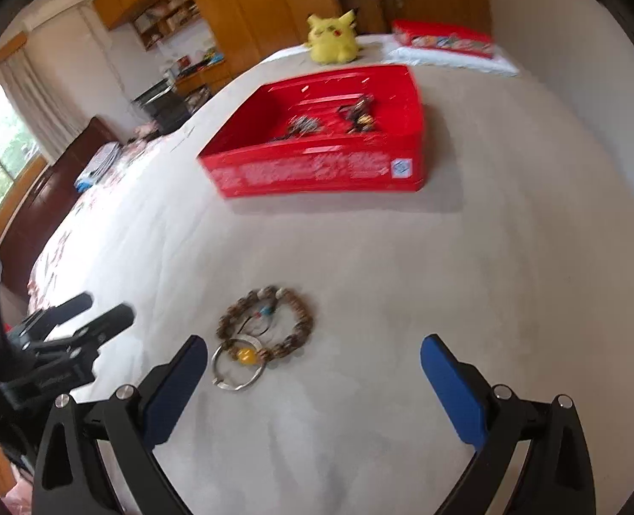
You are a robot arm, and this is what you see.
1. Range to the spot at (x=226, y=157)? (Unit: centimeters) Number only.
25.2
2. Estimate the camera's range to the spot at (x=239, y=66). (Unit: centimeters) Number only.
181.7
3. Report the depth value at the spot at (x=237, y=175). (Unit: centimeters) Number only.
27.4
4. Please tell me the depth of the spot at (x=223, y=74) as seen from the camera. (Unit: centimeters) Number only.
189.3
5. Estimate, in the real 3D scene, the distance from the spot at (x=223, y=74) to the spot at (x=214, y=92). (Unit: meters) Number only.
0.243
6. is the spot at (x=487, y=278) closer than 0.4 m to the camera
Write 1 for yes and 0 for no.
1
